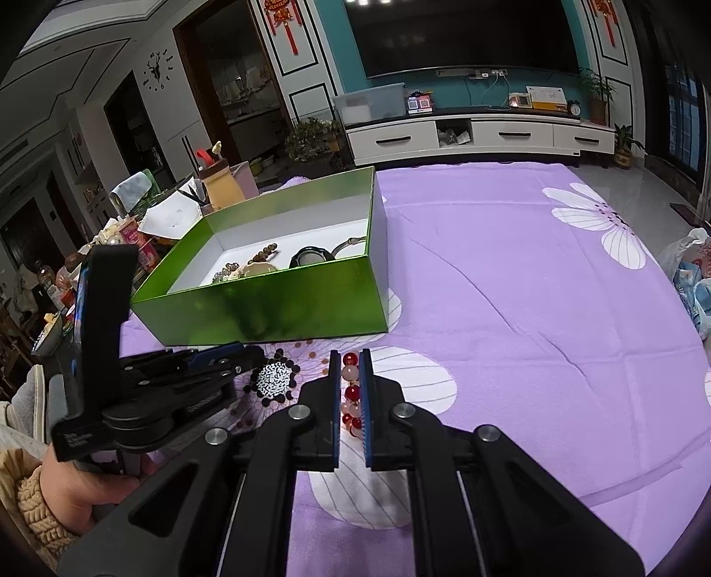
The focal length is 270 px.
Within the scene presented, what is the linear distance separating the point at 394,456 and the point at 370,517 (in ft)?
0.303

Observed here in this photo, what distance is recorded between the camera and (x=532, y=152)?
1371 millimetres

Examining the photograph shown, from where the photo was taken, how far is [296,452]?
6.5 cm

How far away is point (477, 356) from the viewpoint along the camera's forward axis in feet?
0.567

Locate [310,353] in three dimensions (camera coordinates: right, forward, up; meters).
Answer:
(-0.033, 0.216, -0.053)

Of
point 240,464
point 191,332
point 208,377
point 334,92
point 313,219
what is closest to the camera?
point 240,464

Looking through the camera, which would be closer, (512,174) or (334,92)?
(512,174)

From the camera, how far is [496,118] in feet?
4.292

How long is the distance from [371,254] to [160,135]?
332.1cm

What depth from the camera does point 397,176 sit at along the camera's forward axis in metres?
0.477

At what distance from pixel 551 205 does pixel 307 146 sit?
1.894m

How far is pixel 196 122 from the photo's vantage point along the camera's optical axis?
6.523 feet

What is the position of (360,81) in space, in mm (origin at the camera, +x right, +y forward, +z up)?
(63, 1600, 1531)

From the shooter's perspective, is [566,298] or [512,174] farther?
[512,174]

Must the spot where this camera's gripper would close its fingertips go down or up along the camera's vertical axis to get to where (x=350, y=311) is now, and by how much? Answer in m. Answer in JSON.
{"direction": "up", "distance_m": 0.020}

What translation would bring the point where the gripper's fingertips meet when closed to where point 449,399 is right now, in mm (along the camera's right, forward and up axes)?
(61, 26, -34)

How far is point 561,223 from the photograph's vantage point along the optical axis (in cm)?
25.3

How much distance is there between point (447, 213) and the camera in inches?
12.94

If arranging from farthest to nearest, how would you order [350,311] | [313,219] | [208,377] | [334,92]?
[334,92] → [313,219] → [350,311] → [208,377]

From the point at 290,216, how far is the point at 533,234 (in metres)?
0.314

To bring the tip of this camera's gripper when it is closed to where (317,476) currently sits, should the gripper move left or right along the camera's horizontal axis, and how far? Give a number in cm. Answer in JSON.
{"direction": "left", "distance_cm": 2.2}

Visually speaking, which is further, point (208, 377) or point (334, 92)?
point (334, 92)

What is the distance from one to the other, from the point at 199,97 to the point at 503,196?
2809 millimetres

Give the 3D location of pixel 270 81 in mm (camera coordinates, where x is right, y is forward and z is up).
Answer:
(-1148, 2941, 2942)

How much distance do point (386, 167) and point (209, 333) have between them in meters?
1.799

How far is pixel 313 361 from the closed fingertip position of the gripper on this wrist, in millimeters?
88

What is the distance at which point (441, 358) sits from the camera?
7.10 inches
